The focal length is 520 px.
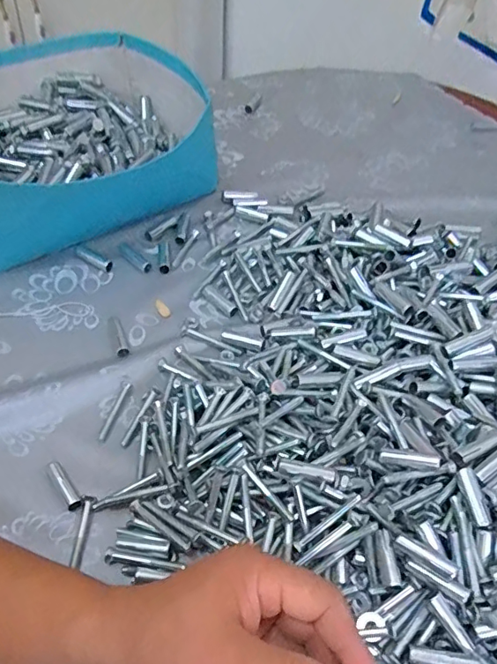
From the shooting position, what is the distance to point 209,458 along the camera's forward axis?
365mm

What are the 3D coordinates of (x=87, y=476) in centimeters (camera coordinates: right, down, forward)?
(-12.0, 10.8, 36.1)

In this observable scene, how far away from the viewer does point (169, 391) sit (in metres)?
0.418

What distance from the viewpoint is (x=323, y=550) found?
329 mm

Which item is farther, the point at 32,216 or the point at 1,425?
the point at 32,216

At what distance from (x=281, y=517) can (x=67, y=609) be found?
15.7 centimetres

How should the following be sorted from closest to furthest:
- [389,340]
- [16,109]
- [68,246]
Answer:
[389,340]
[68,246]
[16,109]

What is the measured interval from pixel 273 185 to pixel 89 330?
292 millimetres

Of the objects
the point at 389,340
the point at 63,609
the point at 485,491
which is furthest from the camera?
the point at 389,340

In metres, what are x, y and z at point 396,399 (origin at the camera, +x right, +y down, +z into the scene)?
(0.117, 0.058, 0.422)

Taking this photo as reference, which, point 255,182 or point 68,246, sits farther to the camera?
point 255,182

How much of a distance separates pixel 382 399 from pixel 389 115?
1.677ft

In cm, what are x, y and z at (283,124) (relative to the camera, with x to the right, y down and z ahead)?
(3.9, -25.3, 74.3)

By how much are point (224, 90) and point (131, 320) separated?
46.4cm

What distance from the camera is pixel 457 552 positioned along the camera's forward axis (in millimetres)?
320

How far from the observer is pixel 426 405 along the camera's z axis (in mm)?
417

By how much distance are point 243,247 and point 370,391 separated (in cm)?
21.7

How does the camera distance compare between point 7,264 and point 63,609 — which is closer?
point 63,609

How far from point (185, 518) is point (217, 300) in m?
0.229

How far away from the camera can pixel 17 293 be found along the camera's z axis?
49.2cm

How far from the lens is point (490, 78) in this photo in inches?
33.25

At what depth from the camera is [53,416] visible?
39.6 centimetres

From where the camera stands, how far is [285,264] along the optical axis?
544 millimetres
